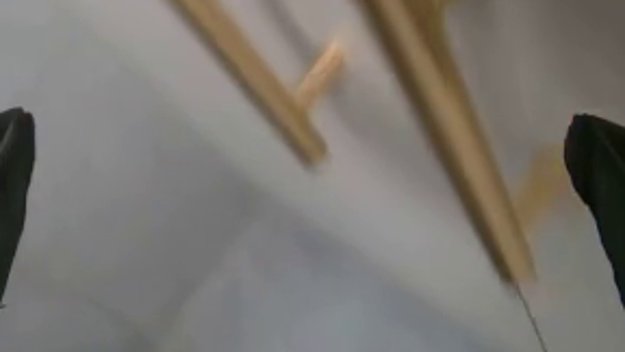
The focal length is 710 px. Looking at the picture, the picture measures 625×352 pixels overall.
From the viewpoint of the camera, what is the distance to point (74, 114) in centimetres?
67.4

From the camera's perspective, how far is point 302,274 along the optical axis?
2.912 ft

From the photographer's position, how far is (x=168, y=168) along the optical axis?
2.608 ft

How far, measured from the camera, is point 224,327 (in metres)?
0.92

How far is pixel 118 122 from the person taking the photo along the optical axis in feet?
2.35

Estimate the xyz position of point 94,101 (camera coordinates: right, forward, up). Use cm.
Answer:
(-21.6, 68.3, 7.4)

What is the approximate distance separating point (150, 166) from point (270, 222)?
0.698 ft

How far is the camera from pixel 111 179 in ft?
2.45

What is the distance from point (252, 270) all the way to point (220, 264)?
49 millimetres

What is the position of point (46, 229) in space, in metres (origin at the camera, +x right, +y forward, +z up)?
(-0.276, 0.716, -0.055)

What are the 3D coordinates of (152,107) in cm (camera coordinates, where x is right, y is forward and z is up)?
(-16.9, 73.6, 7.2)

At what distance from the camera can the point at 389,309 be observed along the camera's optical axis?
82.1 cm

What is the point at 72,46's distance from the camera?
639 mm

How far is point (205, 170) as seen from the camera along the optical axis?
2.750ft
